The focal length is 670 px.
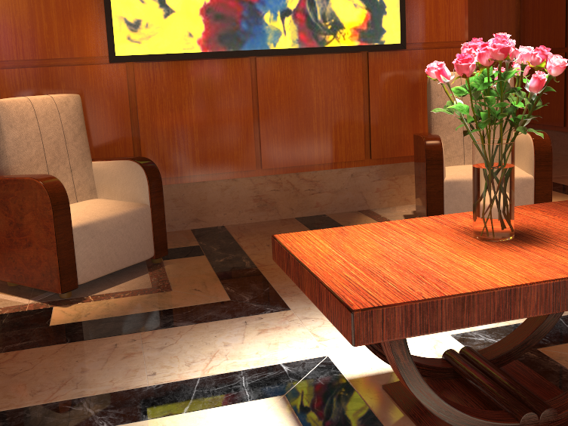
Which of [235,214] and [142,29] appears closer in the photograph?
[142,29]

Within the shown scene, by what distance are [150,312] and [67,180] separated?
1051 mm

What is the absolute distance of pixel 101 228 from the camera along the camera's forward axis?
133 inches

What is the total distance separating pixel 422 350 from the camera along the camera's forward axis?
8.26 feet

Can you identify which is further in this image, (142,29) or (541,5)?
(541,5)

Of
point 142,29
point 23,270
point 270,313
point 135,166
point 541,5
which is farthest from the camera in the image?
point 541,5

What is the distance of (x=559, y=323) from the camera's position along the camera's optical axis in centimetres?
269

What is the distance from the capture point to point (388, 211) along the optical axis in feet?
15.6

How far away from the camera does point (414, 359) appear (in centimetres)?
217

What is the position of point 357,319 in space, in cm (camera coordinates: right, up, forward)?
(16, -23, 148)

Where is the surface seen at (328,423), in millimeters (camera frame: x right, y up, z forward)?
(134, -631, 2057)

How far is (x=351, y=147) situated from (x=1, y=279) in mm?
2407

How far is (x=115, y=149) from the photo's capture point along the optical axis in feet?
14.0

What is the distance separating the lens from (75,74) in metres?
4.11

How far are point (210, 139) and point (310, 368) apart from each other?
232 cm

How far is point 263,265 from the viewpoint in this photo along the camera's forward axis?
3651 millimetres

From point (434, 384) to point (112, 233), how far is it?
1.91 m

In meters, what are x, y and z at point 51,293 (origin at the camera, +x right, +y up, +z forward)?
(-1.16, -0.40, 3.38)

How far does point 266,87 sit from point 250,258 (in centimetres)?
127

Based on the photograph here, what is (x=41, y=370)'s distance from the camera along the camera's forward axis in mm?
2522

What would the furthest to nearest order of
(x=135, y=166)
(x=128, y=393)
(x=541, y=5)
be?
(x=541, y=5) > (x=135, y=166) > (x=128, y=393)

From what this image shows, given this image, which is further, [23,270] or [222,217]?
[222,217]

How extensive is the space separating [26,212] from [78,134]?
26.7 inches
